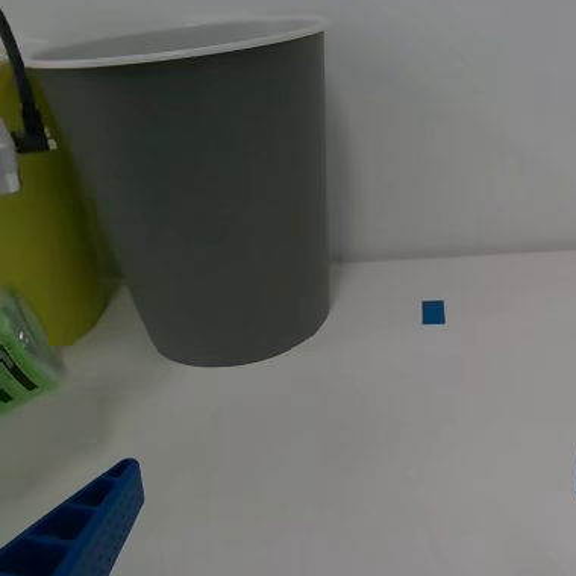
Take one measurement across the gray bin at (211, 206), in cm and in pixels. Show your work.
True size: about 29.0 cm
Edges: (170, 25), (191, 366)
Apparent size = sqrt((191 - 170)^2 + (366 - 25)^2) = 342 px
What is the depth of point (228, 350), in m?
0.474
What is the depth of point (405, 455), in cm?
37.3
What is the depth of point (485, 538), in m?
0.312
